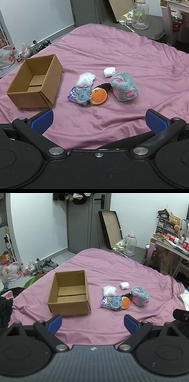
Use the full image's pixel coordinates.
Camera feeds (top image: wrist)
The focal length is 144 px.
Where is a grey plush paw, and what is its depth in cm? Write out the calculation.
Pixel: (124, 86)
Endpoints: (112, 92), (134, 81)
Span in the image = √((134 - 112)² + (92 - 81)²) = 25 px
Physical span ≈ 7.5 cm
Distance = focal length · physical span / span in the image = 144 · 7.5 / 25 = 43.2 cm
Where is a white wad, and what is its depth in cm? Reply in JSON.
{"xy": [109, 71], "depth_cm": 50.9}
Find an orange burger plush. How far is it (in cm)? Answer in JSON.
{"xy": [99, 96], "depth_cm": 42.5}
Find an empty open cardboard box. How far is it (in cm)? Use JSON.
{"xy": [35, 82], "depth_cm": 55.3}
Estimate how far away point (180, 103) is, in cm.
39.1
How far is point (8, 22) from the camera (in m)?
1.217
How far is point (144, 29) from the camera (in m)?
0.851
